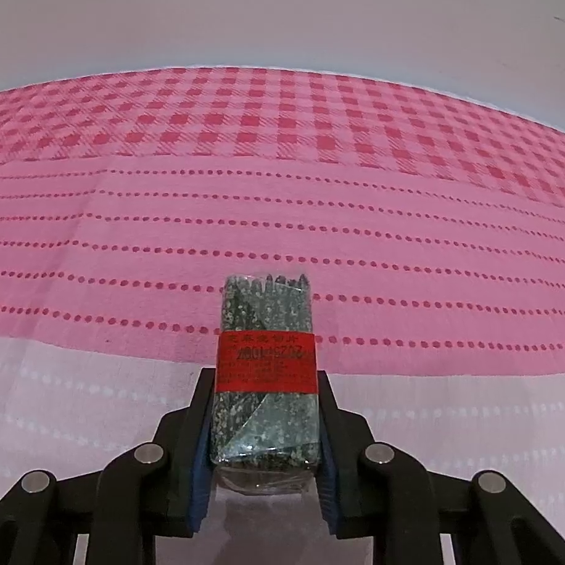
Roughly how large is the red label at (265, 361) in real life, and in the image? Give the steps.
Actual size ≈ 2.6 cm
Edge pixels: (217, 361), (315, 362)
Size in the image = √((315 - 217)² + (362 - 361)²) = 98 px
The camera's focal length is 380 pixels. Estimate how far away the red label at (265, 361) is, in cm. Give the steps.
Depth = focal length × actual size / size in the image = 380 × 2.6 / 98 = 10.1 cm
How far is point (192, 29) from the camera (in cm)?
29.3
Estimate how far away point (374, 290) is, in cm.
15.8
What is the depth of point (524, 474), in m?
0.105
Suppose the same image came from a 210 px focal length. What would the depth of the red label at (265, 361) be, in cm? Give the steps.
Depth = focal length × actual size / size in the image = 210 × 2.6 / 98 = 5.6 cm
